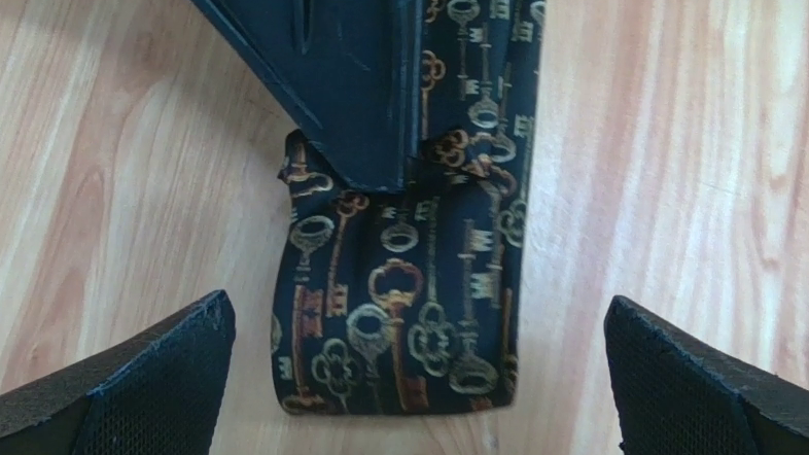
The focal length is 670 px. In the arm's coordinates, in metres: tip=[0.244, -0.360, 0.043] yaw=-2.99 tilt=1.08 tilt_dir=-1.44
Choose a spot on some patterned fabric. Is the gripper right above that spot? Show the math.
Patterned fabric: pixel (399, 270)
Where the gripper would land: (417, 317)
Offset right in the picture: about -0.004 m
Offset up in the picture: about 0.010 m
Picture right, in the arm's axes = (cos(yaw), sin(yaw)) = (cos(-2.99), sin(-2.99)) = (-0.989, -0.151)
Picture up, in the arm's axes = (-sin(yaw), cos(yaw)) = (0.151, -0.989)
Move = offset right * picture right + offset up * picture up = -0.004 * (-0.989, -0.151) + 0.010 * (0.151, -0.989) = (0.005, -0.009) m
Goal = tip + move = (0.244, -0.360) + (0.005, -0.009) = (0.249, -0.369) m
Distance to move = sqrt(0.005^2 + (-0.009)^2) = 0.010 m
Lined up (within 0.02 m)? 0.010 < 0.02, so yes
